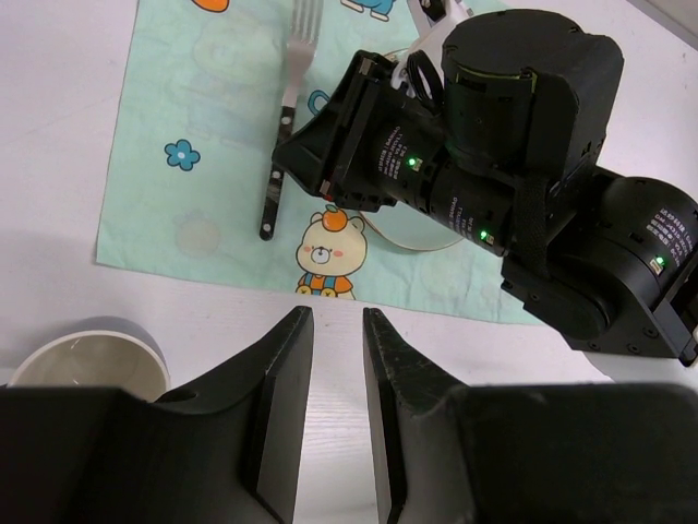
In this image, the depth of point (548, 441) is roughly 3 centimetres.
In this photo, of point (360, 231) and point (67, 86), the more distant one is point (360, 231).
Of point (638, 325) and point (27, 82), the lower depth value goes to point (638, 325).
